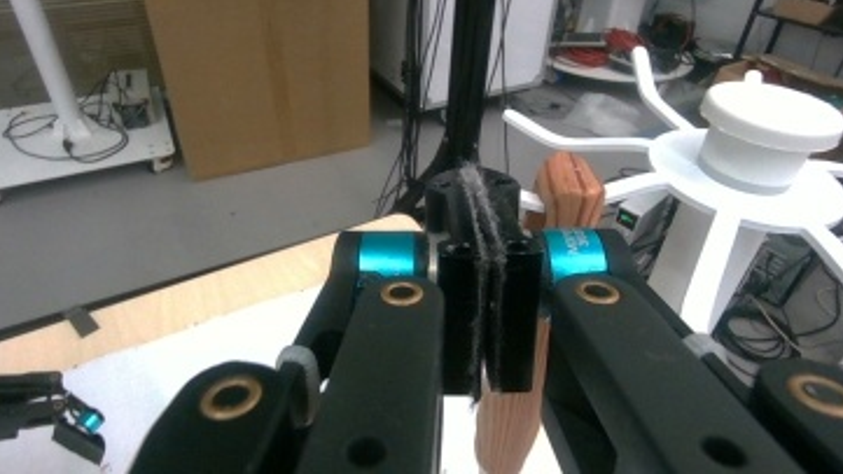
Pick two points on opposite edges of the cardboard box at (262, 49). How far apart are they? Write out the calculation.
Actual size ≈ 70.6 cm
Edge pixels: (160, 51), (367, 47)
Size in the image = √((367 - 160)² + (51 - 47)²) = 207 px
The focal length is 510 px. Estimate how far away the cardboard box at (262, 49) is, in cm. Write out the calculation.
Distance = focal length × actual size / size in the image = 510 × 70.6 / 207 = 173.9 cm
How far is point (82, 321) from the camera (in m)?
0.60
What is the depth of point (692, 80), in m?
2.77
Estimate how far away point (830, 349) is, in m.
1.37
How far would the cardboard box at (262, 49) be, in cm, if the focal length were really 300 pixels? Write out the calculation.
Distance = focal length × actual size / size in the image = 300 × 70.6 / 207 = 102.3 cm
